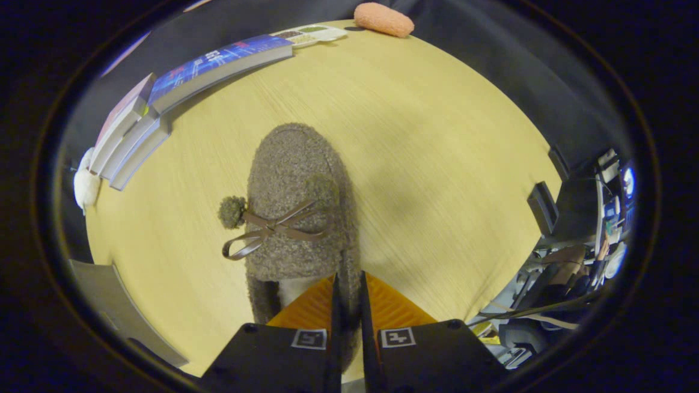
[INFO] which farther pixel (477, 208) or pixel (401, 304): Pixel (477, 208).
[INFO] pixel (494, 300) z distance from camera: 150 mm.
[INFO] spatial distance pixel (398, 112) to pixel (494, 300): 288 mm.
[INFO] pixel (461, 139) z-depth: 211 mm.
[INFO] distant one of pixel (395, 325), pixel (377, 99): Pixel (377, 99).
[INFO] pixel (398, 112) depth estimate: 221 mm.
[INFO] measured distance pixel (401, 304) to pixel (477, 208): 153 mm.
